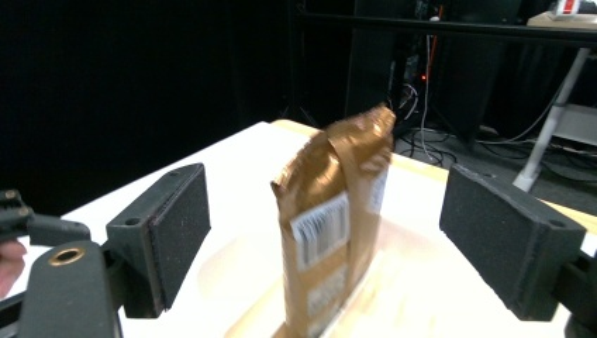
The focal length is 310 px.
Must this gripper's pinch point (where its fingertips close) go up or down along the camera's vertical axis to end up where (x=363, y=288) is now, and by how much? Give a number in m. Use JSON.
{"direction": "down", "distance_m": 0.081}

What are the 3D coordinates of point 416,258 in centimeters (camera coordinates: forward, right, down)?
(23.7, 9.2, 7.0)

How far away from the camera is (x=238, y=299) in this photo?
29.1cm

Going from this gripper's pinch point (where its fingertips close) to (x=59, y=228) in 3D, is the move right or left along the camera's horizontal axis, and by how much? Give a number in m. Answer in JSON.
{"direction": "left", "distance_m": 0.171}

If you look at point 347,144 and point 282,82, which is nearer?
point 347,144

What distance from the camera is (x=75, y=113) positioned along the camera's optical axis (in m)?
0.94

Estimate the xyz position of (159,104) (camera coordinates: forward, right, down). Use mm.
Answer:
(1115, -505, -233)

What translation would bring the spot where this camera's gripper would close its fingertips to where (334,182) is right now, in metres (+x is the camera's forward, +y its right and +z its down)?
(0.027, 0.008, 0.000)

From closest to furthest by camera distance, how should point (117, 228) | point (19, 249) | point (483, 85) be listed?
point (117, 228) < point (19, 249) < point (483, 85)

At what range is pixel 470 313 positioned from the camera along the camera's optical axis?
20.8cm

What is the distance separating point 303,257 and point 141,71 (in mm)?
1102

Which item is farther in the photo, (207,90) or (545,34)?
(207,90)

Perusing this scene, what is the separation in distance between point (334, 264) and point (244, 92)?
1279 mm

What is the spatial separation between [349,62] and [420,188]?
0.96 m

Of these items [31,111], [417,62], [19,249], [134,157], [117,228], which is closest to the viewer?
[117,228]

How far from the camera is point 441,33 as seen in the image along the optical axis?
0.92 m

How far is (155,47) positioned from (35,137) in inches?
17.87

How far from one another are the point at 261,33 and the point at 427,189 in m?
1.13

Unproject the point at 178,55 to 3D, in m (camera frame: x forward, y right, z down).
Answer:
(1.096, -0.431, -0.407)

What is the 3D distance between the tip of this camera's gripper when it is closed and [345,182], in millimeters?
34

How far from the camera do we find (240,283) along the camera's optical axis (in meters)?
0.31

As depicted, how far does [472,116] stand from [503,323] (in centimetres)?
143.6

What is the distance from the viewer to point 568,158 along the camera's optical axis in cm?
157.8

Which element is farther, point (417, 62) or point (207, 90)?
point (417, 62)

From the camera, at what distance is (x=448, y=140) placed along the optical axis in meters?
1.80

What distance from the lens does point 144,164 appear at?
3.787 feet

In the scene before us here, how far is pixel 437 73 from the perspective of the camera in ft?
5.72
